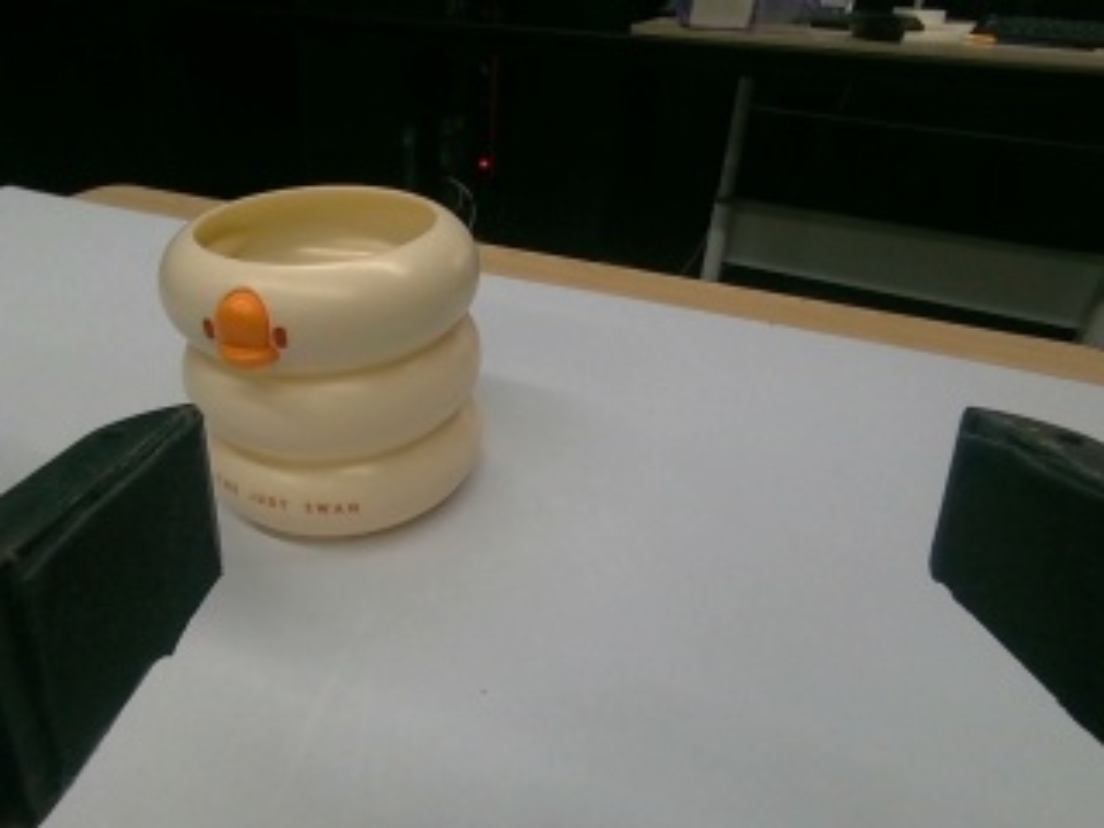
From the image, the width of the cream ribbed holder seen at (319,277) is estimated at 94 mm.
